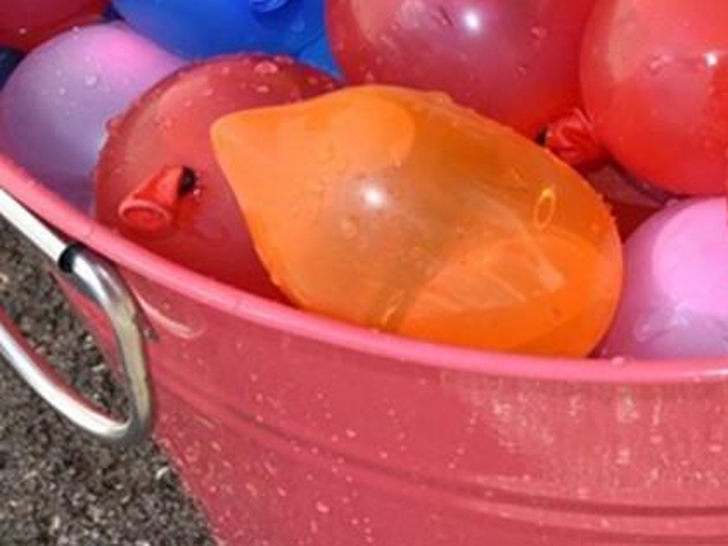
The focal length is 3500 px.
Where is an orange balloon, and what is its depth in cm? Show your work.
Position in the image: (422, 222)
Edge pixels: (211, 139), (616, 291)
Apparent size = sqrt((616 - 211)**2 + (291 - 139)**2) = 433 px
Physical size ~ 9.4 cm
Depth = focal length * physical size / apparent size = 3500 * 9.4 / 433 = 76.0 cm
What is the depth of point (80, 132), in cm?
84.8
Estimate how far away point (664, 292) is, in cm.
78.6
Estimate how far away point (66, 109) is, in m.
0.85
